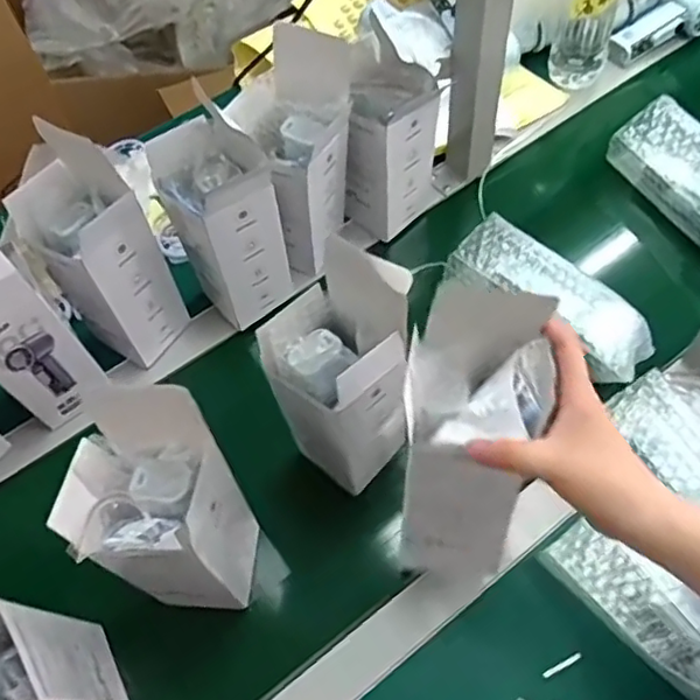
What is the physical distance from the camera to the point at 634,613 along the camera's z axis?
19.29 inches

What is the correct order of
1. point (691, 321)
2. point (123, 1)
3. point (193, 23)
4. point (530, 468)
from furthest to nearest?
point (193, 23)
point (123, 1)
point (691, 321)
point (530, 468)

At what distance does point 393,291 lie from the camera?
0.433 m

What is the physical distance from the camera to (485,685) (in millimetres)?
535

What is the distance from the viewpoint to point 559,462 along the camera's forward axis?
0.383m

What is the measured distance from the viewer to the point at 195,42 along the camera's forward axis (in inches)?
63.06

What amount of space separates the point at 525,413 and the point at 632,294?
486mm

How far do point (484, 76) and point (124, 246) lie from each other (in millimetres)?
389

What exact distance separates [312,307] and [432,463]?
0.521 ft

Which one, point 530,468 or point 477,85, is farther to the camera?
point 477,85

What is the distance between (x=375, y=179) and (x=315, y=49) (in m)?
0.149

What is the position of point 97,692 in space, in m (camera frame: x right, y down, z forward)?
(-0.178, 0.241, 0.474)

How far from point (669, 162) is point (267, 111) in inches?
16.75

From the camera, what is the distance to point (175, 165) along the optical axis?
59.0 centimetres

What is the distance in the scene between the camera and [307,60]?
1.869ft

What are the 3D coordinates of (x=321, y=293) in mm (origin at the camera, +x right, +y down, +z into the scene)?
(-21, -42, 496)

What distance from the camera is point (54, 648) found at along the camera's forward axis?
44.9cm

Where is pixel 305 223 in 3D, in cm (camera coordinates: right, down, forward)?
(-4.4, -12.5, 66.5)

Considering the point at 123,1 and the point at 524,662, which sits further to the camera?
the point at 123,1

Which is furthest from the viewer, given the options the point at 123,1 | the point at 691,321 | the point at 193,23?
the point at 193,23

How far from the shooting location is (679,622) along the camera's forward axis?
483 millimetres

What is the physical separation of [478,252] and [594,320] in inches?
5.06
